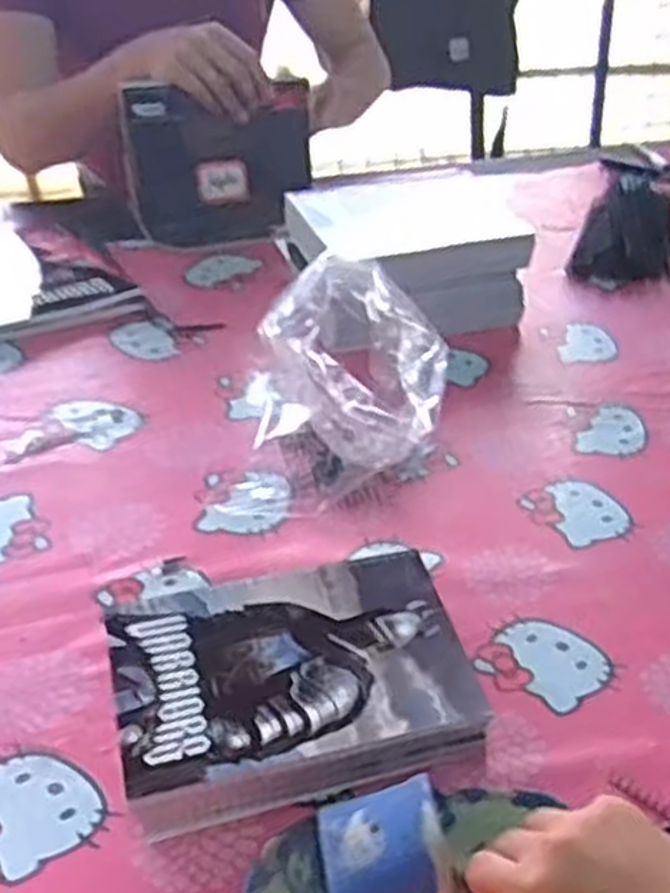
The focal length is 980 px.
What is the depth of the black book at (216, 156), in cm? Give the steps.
Endpoints: (125, 163), (310, 163)
Actual size ≈ 20.7 cm
Size in pixels = 310 - 125 = 185 px
Depth = focal length × actual size / size in pixels = 980 × 20.7 / 185 = 109.7 cm
